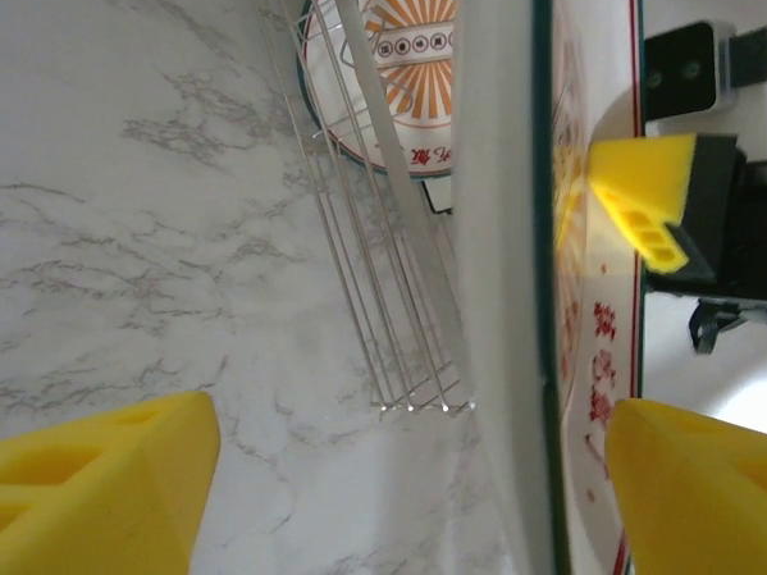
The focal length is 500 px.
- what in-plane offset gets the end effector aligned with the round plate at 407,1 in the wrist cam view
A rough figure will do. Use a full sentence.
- The alignment correction needed for the round plate at 407,1 in the gripper's own frame is 8 mm left and 59 mm up.
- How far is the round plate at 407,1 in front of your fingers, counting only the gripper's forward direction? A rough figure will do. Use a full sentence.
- The approach depth from the fingertips to the round plate at 407,1 is about 399 mm.
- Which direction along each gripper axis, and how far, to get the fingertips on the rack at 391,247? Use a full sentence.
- The hand-frame displacement from the fingertips to the rack at 391,247 is 23 mm left, 144 mm down and 347 mm forward.
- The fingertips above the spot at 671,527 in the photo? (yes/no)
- Yes.
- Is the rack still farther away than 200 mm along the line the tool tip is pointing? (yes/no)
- Yes
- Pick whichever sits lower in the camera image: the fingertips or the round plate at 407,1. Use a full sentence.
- In the camera image, the fingertips appear lower than the round plate at 407,1.
